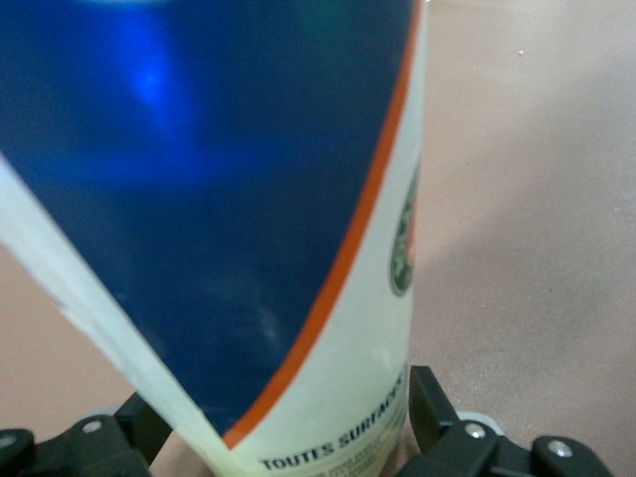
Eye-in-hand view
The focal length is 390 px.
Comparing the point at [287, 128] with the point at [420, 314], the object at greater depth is the point at [420, 314].
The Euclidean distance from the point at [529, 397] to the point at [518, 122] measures 24.2 cm.
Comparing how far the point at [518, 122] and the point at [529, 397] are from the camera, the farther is the point at [518, 122].
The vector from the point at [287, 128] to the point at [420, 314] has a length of 16.2 cm.
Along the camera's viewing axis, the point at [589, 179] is 25.4 cm out.
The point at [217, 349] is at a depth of 6.2 cm.
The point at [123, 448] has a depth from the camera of 9.2 cm.
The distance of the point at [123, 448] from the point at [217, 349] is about 5.4 cm.
